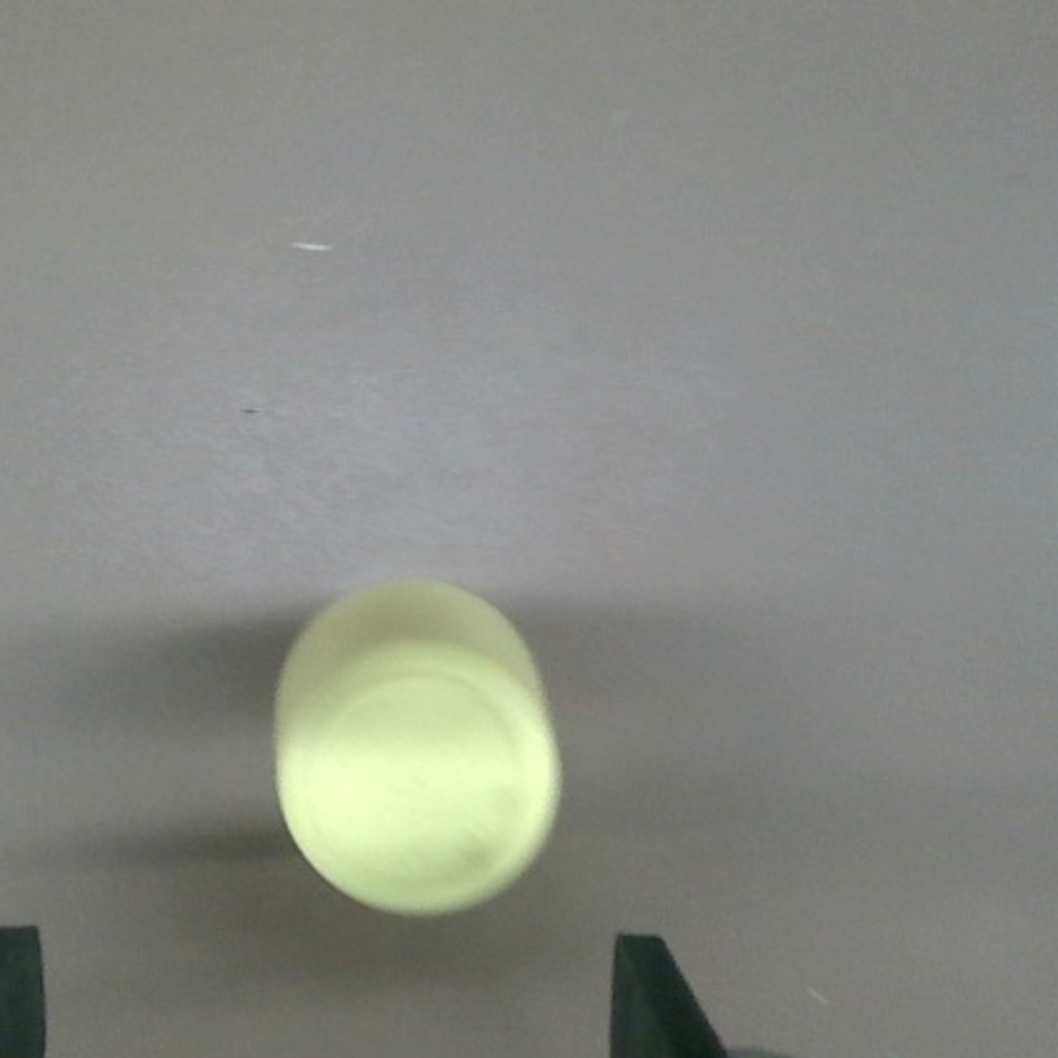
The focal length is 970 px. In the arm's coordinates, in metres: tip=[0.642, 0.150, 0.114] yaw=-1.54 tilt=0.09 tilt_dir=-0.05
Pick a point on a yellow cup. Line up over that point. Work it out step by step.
Yellow cup: at (421, 774)
Where the gripper would land: (346, 889)
Offset right in the image: about 0.016 m
Offset up in the image: about 0.025 m
Image right, in the arm's axes = (cos(yaw), sin(yaw)) = (cos(-1.54), sin(-1.54)) = (0.031, -1.000)
Image up, in the arm's axes = (-sin(yaw), cos(yaw)) = (1.000, 0.031)
Move = offset right * image right + offset up * image up = 0.016 * (0.031, -1.000) + 0.025 * (1.000, 0.031) = (0.025, -0.015) m
New position = tip + move = (0.642, 0.150) + (0.025, -0.015) = (0.667, 0.135) m
Distance to move = sqrt(0.025^2 + (-0.015)^2) = 0.029 m
Lined up to begin with (within 0.02 m)? 0.029 >= 0.02, so no
